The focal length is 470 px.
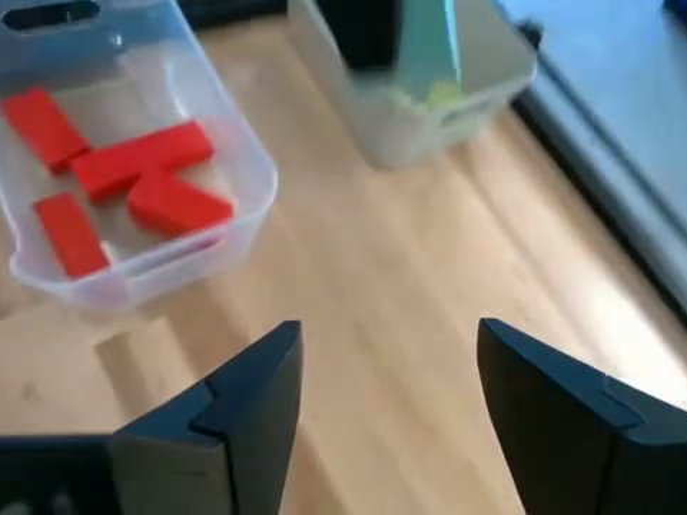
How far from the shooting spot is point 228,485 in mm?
61

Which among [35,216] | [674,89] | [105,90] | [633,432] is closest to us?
[633,432]

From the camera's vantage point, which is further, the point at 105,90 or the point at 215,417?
the point at 105,90

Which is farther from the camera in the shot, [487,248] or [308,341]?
[487,248]

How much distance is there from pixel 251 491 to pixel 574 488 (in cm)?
4.8

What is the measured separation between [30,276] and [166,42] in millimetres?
218

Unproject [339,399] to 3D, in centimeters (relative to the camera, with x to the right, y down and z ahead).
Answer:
(-0.2, 9.4, 30.5)

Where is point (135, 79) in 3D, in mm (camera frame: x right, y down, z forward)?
(-163, -140, 365)

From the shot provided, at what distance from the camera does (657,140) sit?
5.853 feet

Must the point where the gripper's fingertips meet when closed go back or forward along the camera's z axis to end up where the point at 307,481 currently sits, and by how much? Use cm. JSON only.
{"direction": "forward", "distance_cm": 17.2}

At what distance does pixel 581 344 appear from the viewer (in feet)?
1.208

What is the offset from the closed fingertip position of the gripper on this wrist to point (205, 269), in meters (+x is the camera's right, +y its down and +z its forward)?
(-0.102, -0.011, 0.195)

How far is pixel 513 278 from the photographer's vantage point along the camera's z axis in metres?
0.378

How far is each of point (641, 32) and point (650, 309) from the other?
2.246m

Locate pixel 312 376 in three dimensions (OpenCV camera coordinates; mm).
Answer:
(-20, 79, 307)

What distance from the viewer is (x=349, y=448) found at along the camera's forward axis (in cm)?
29.4

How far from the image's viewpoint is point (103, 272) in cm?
22.2

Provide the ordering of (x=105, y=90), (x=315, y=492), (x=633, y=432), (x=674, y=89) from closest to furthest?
(x=633, y=432) → (x=315, y=492) → (x=105, y=90) → (x=674, y=89)

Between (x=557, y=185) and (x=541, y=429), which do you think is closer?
(x=541, y=429)

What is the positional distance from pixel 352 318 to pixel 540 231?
0.638 ft

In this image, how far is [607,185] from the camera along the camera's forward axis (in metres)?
0.424

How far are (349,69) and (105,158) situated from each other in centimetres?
19.2

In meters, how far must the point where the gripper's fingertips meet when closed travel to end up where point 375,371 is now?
0.218

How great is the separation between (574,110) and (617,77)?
33.7 cm

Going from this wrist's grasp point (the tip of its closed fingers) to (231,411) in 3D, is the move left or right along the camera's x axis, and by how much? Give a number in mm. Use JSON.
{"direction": "left", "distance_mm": 28}

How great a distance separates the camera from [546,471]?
0.075 m

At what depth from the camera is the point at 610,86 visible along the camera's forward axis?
1.854 metres
